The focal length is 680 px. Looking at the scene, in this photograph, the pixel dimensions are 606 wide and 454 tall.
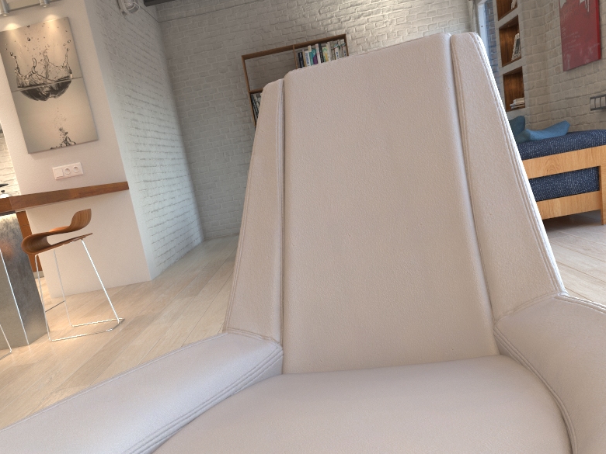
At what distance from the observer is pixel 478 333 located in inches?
49.0

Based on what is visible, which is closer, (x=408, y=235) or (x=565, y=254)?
(x=408, y=235)

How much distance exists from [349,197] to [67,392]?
7.05 feet

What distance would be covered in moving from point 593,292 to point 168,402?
8.37 feet

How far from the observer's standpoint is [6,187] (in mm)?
9037

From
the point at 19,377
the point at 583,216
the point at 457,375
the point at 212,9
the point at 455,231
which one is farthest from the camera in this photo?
the point at 212,9

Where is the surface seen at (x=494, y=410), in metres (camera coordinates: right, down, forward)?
(0.27, 0.26, 0.93)

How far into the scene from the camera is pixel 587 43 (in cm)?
562

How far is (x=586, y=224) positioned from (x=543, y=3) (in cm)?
249

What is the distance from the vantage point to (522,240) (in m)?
1.24

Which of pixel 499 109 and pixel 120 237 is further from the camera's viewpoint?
pixel 120 237

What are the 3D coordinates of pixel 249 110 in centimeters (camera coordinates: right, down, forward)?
(-73, -152, 950)

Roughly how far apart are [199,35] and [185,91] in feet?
2.35

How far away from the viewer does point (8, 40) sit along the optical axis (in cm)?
614

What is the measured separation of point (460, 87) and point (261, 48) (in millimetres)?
8358

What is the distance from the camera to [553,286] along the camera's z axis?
47.0 inches

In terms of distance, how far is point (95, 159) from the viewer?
625cm

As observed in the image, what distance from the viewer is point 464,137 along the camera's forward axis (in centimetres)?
133

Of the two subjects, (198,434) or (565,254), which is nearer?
(198,434)

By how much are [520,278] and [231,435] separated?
59 centimetres

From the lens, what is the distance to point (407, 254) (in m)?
1.32

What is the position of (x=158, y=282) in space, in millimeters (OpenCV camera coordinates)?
(-1309, 494, 6144)

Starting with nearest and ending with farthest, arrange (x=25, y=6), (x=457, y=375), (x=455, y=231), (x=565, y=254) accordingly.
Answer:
(x=457, y=375) < (x=455, y=231) < (x=565, y=254) < (x=25, y=6)
